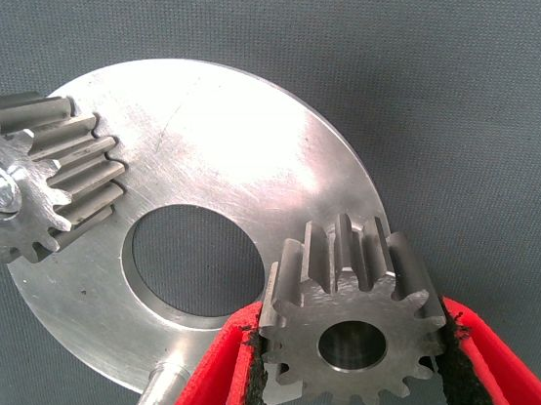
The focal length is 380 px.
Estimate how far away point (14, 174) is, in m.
0.088
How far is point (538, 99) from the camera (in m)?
0.108
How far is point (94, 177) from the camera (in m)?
0.101
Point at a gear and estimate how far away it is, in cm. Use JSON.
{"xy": [353, 316], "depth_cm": 7.8}
